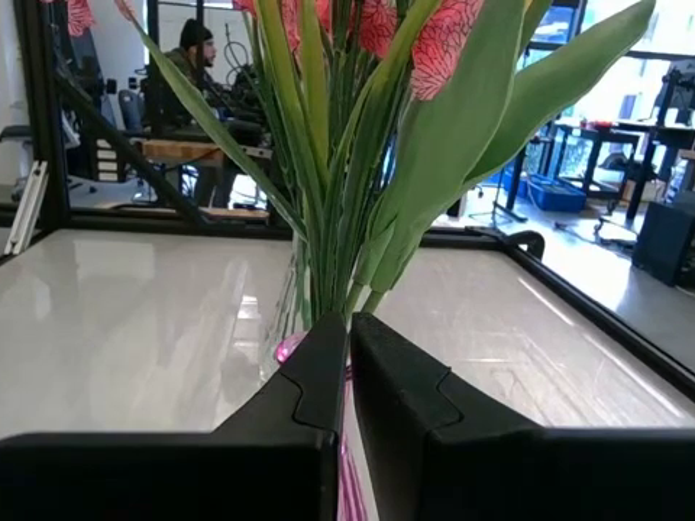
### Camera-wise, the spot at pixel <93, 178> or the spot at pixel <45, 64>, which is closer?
the spot at pixel <45, 64>

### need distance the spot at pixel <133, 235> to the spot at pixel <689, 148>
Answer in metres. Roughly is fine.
4.28 m

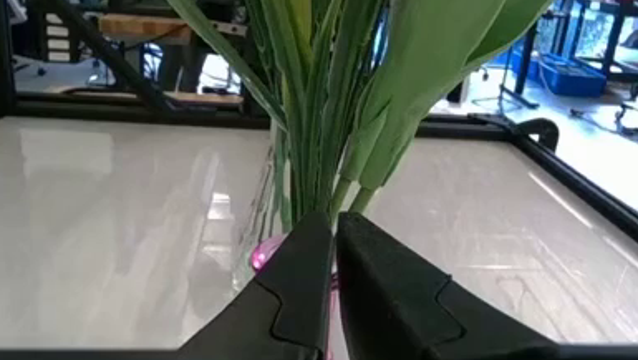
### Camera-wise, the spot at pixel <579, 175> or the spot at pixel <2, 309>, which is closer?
the spot at pixel <2, 309>

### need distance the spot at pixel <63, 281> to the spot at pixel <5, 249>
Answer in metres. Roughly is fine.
0.07 m

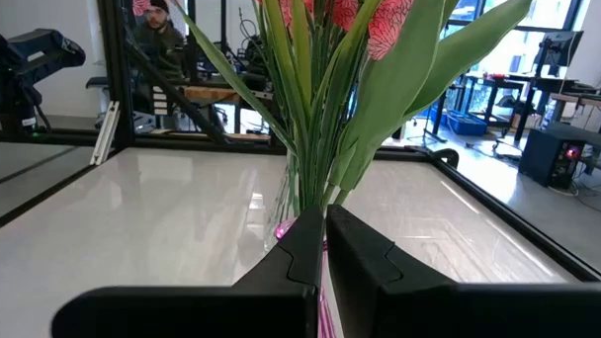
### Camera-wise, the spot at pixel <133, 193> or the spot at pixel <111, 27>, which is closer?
the spot at pixel <133, 193>

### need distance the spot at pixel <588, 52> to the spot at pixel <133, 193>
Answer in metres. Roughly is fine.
4.77 m

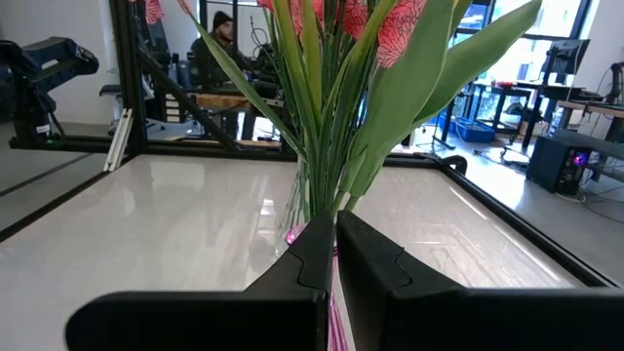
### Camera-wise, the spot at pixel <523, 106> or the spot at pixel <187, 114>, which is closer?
the spot at pixel <187, 114>

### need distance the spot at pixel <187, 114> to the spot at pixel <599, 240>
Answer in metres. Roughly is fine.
2.97 m

